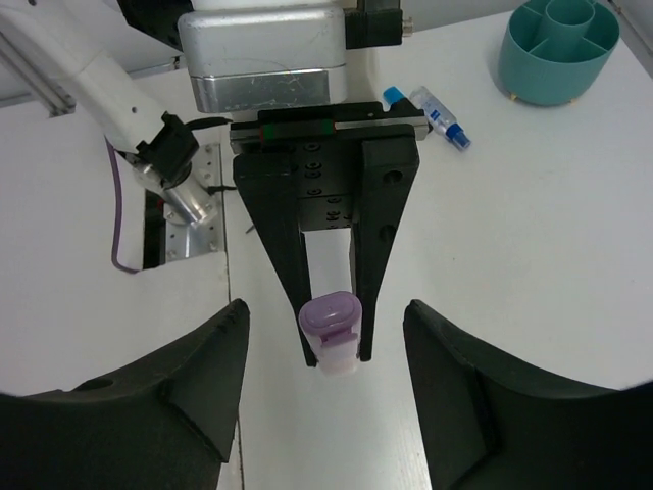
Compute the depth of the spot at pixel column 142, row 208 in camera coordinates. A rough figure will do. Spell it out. Six hundred twenty-three millimetres.
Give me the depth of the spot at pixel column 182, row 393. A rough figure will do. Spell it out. Eighty-two millimetres.
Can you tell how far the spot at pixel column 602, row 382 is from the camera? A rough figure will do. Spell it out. Four hundred forty-nine millimetres.
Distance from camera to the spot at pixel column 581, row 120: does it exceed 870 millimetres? No.
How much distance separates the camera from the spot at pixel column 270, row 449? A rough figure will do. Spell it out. Four hundred sixty millimetres.
